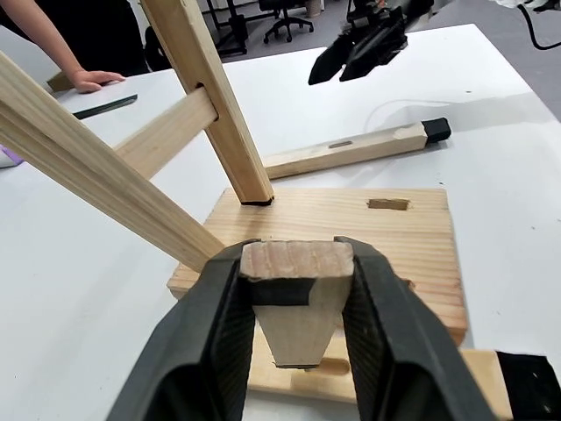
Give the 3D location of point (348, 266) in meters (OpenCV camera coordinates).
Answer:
(0.016, 0.011, 0.073)

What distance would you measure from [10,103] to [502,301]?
0.976 ft

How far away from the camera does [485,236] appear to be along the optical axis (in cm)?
23.2

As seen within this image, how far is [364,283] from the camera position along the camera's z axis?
6.7 centimetres

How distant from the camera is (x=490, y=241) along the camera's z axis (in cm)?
22.8

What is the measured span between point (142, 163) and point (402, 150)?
11.21 inches

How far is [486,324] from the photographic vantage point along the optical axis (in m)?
0.186

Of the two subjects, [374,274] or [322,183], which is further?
[322,183]

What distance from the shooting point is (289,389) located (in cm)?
17.6

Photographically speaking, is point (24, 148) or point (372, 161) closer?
point (24, 148)

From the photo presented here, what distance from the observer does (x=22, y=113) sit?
10.5cm

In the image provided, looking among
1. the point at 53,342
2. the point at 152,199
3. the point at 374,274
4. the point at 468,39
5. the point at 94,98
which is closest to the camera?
the point at 374,274

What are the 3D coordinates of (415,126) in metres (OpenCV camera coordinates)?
(0.153, -0.124, 0.327)

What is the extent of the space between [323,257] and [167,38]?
0.222m

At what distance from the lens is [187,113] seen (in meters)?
0.199

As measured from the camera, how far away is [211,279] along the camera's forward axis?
6.9 centimetres

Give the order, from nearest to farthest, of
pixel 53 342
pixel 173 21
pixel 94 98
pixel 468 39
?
pixel 173 21 < pixel 53 342 < pixel 468 39 < pixel 94 98

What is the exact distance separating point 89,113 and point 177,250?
2.348 ft

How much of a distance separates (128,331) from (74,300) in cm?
8.9

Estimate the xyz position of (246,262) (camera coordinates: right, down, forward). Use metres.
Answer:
(-0.012, 0.010, 0.074)

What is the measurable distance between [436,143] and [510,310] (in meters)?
0.215

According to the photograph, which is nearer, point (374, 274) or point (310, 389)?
point (374, 274)

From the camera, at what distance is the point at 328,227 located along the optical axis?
0.245m
